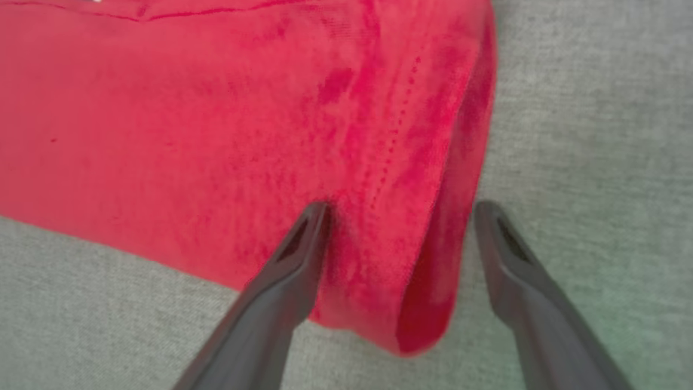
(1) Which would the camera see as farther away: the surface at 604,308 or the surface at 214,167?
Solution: the surface at 214,167
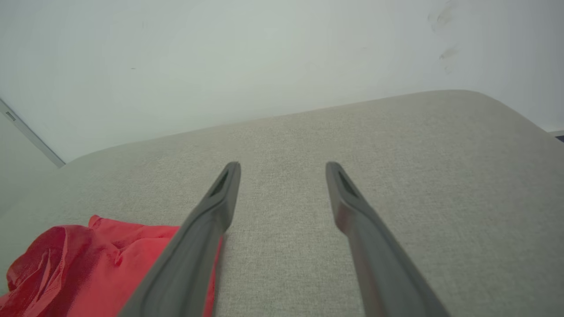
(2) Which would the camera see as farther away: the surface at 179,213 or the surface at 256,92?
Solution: the surface at 256,92
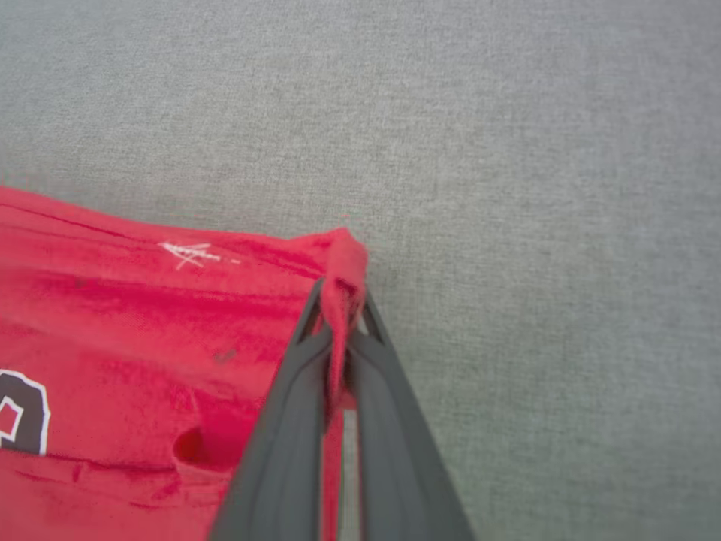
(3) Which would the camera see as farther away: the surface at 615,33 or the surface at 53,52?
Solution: the surface at 53,52
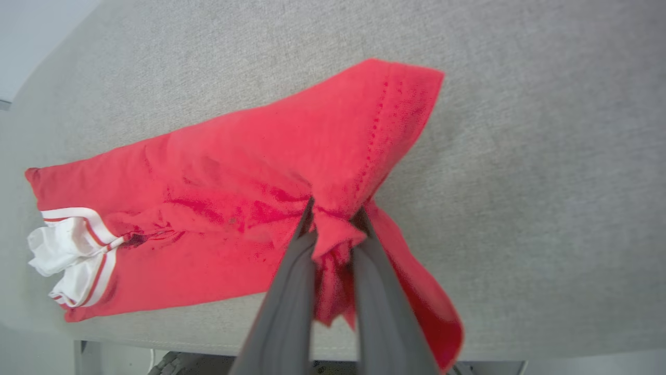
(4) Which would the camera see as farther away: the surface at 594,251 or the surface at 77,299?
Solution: the surface at 77,299
